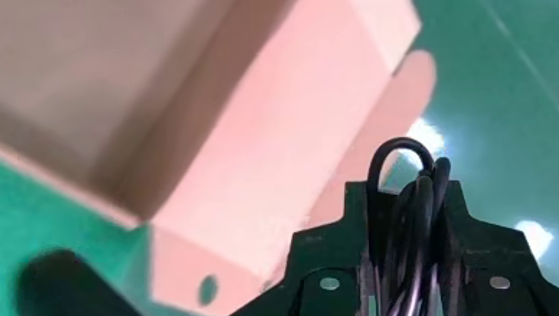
Does the gap between the lens and the spot at pixel 25,16 exceed 200 mm? (yes/no) -> yes
Does the gap between the lens and the spot at pixel 94,150 exceed 1000 mm? (yes/no) -> no
Does the gap between the lens and the spot at pixel 258,158 exceed 380 mm? (yes/no) -> yes
Does the gap between the lens and the spot at pixel 362,119 exceed 1200 mm? (yes/no) -> no
